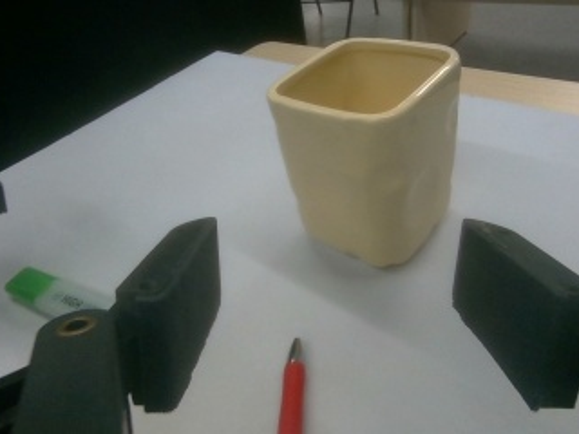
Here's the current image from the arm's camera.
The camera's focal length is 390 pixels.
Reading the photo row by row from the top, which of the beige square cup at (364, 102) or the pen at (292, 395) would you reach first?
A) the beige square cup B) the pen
A
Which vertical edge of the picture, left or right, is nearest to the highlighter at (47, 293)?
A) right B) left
B
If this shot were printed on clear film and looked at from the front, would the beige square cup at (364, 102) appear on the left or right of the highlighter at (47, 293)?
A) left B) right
B
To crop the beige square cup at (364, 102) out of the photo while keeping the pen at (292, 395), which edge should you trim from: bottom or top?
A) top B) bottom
A
